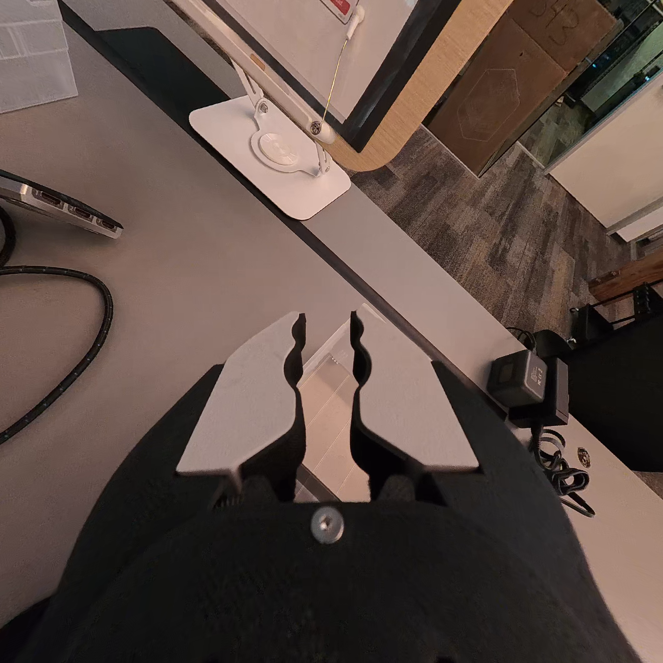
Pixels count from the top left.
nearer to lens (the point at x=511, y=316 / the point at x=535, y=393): point at x=535, y=393
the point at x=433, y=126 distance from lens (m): 2.24
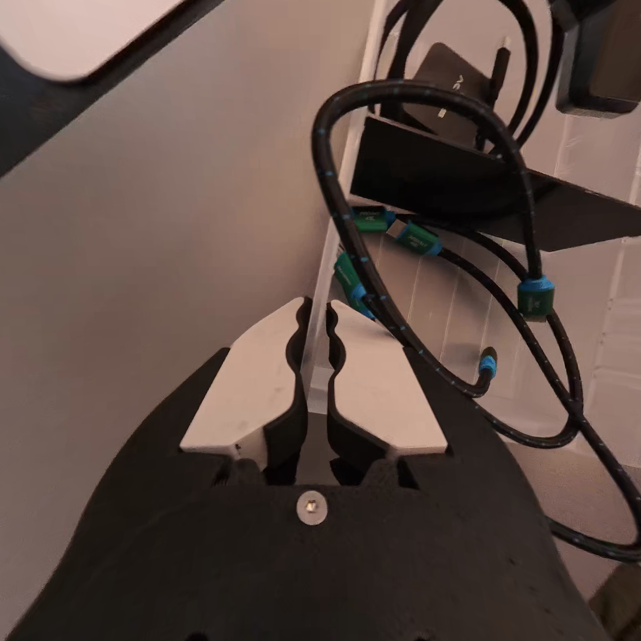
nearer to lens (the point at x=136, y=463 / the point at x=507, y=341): point at x=136, y=463
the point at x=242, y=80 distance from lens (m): 0.19
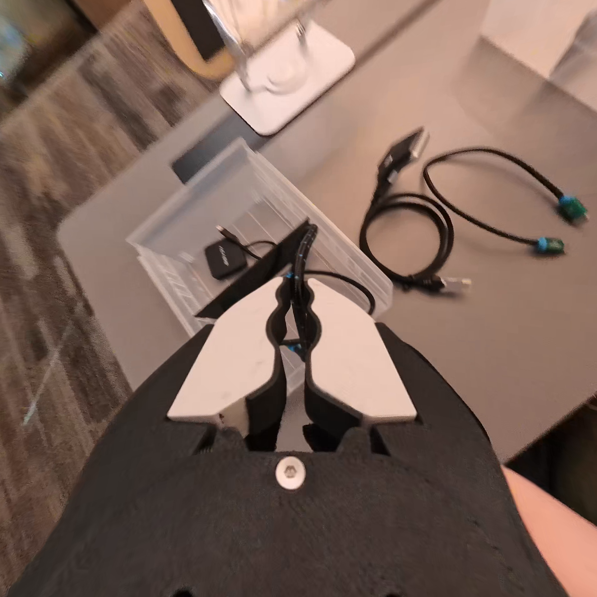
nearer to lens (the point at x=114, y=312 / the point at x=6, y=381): point at x=114, y=312
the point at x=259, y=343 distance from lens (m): 0.09
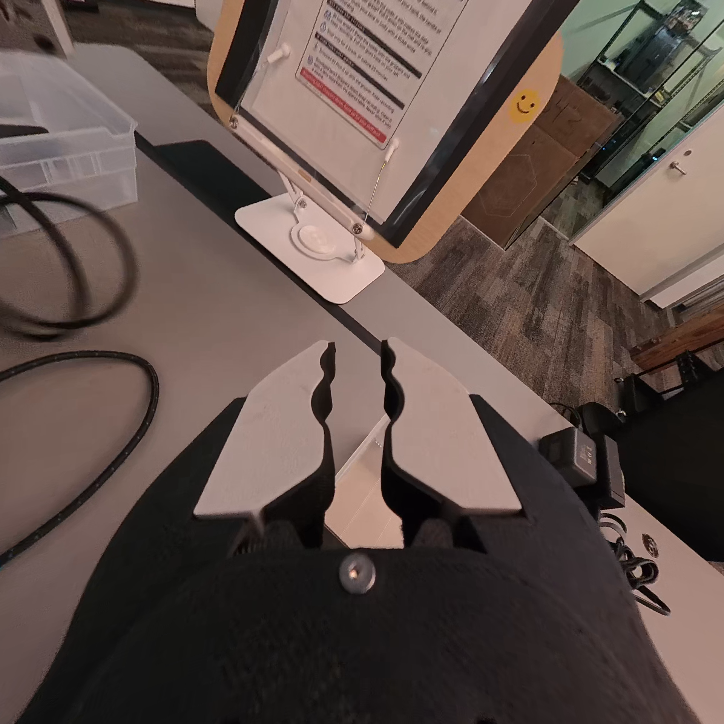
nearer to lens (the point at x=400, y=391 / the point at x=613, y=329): point at x=400, y=391
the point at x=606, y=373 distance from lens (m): 2.15
